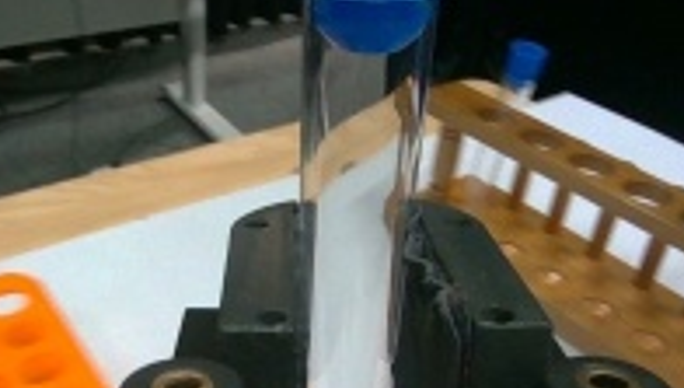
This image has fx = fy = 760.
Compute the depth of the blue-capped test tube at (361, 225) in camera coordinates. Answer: Depth: 0.08m.
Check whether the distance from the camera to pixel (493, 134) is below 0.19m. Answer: no
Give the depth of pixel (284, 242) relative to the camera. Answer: Around 0.09m.
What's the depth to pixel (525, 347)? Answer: Roughly 0.07m from the viewpoint.
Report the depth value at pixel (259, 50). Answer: The camera is 2.44m from pixel (259, 50).
